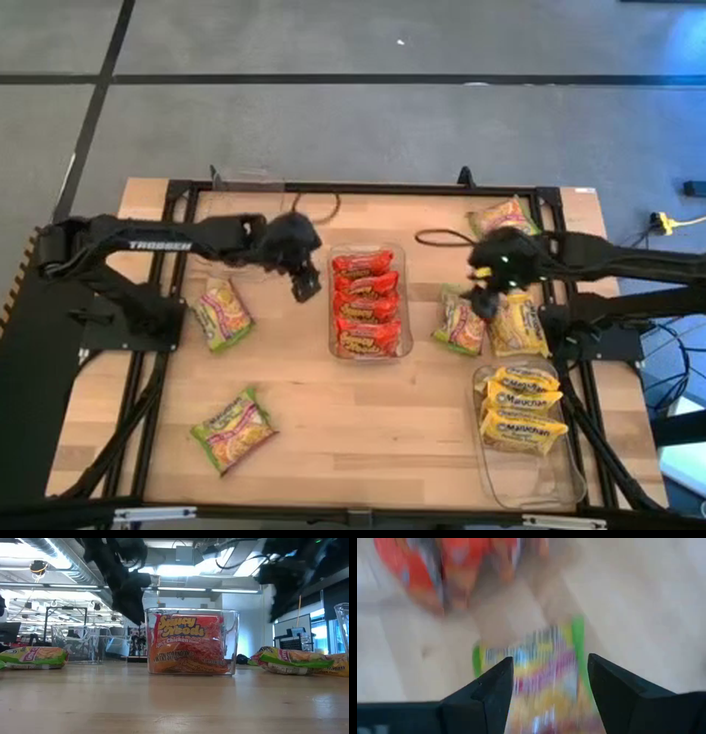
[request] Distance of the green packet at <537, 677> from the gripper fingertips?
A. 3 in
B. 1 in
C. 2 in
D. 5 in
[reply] C
